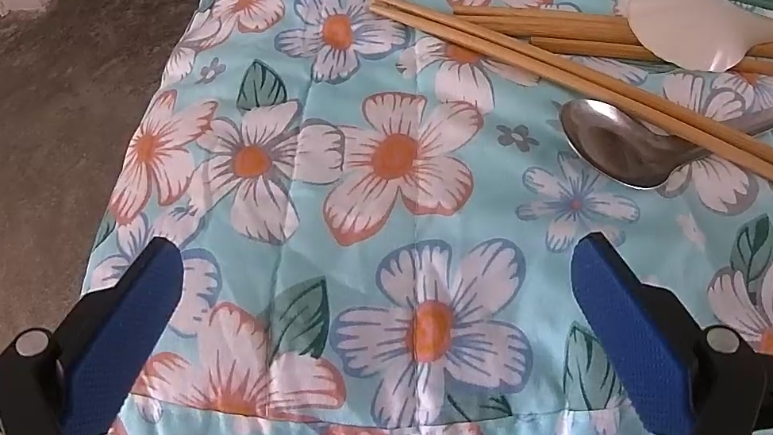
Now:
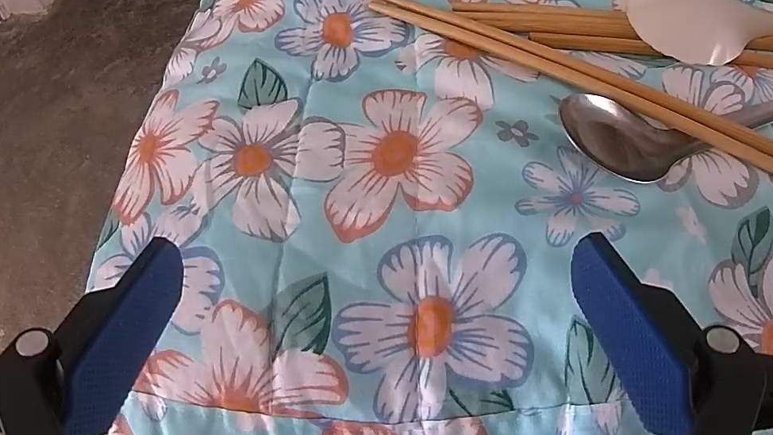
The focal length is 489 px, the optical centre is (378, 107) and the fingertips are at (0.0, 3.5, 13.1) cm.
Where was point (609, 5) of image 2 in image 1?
[611, 11]
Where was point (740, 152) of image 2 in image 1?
[740, 159]
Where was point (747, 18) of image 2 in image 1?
[748, 25]
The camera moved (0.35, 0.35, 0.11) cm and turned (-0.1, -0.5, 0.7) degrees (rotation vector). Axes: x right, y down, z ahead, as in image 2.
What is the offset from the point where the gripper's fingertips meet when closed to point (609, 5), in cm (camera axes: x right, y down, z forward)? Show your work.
In image 1: (611, 11)
Lens distortion: too large to triangulate
Depth ≈ 24.6 cm
Right of the camera ≈ 12.9 cm
Down from the camera ≈ -5.6 cm
From the fingertips = (right, down, depth) − fingertips = (12.9, -5.6, 24.6) − (0.0, 3.5, 13.1) = (12.9, -9.1, 11.5) cm
Between the fingers? no
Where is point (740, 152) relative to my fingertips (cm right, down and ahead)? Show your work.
In image 1: (740, 159)
Lens distortion: too large to triangulate
Depth ≈ 16.9 cm
Right of the camera ≈ 15.8 cm
Down from the camera ≈ 2.0 cm
From the fingertips = (right, down, depth) − fingertips = (15.8, 2.0, 16.9) − (0.0, 3.5, 13.1) = (15.8, -1.5, 3.8) cm
Between the fingers? no
